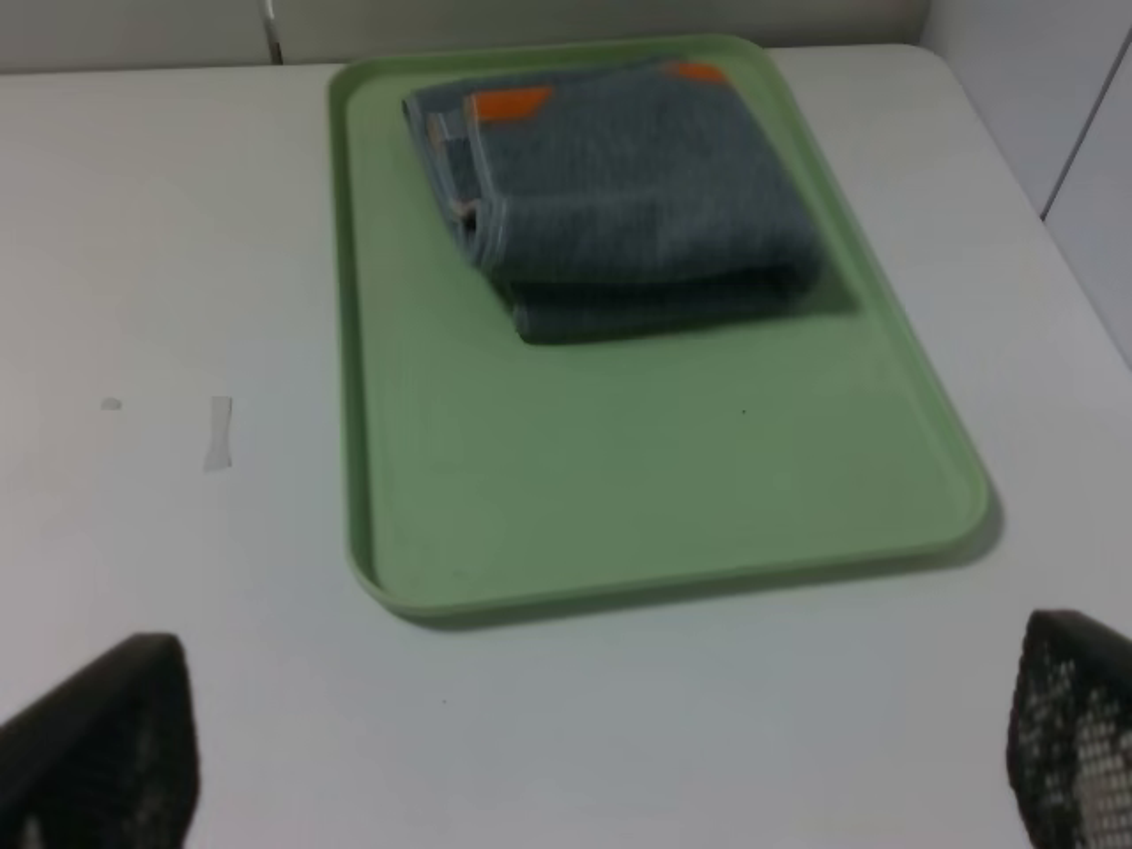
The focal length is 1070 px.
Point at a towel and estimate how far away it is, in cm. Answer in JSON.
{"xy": [623, 198], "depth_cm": 50.4}
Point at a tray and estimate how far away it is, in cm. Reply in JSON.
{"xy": [520, 473], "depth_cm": 46.2}
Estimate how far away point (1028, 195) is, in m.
0.591
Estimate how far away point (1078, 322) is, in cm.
53.4
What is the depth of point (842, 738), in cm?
39.6
